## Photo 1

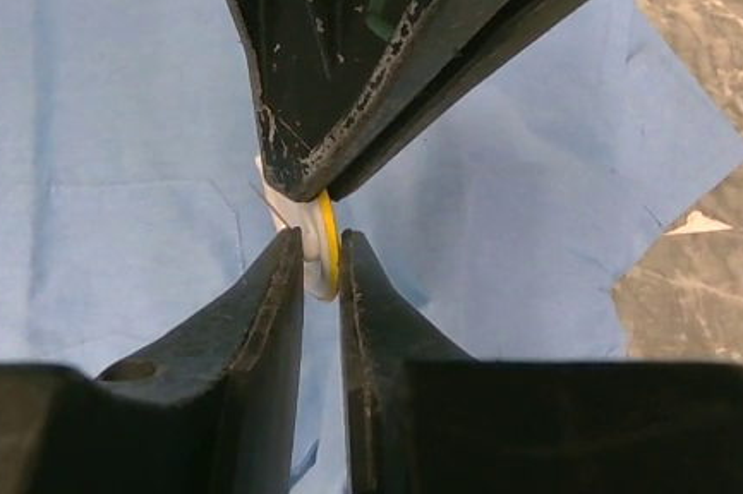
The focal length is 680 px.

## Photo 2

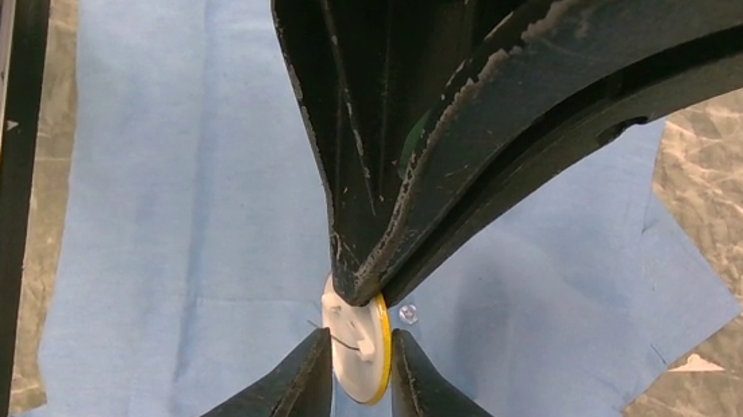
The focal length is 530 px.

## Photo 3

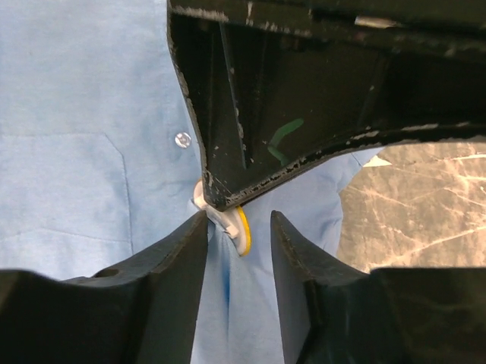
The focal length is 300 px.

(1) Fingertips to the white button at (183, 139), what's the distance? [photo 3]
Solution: 105 mm
